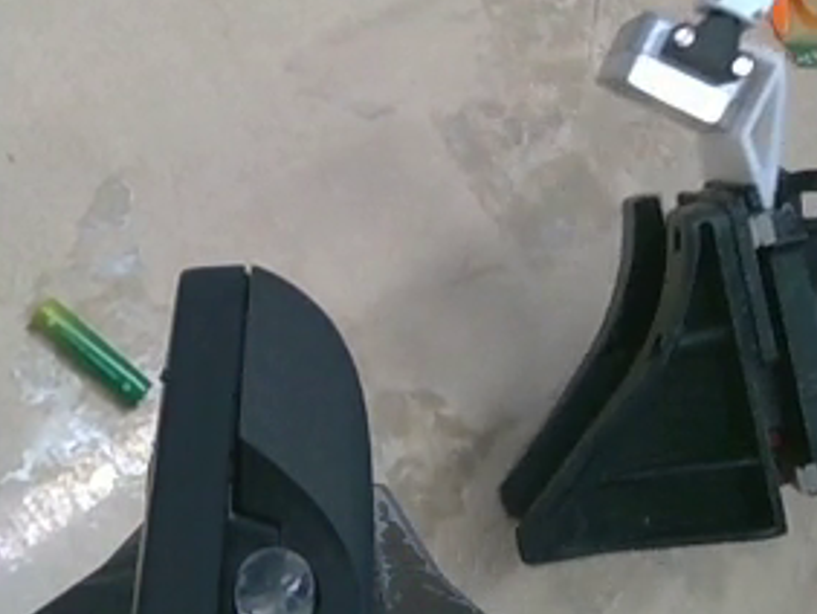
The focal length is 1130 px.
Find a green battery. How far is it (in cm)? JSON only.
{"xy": [79, 343], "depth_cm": 35.4}
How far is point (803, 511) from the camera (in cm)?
48.4
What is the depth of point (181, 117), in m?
0.42
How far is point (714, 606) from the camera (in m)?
0.44
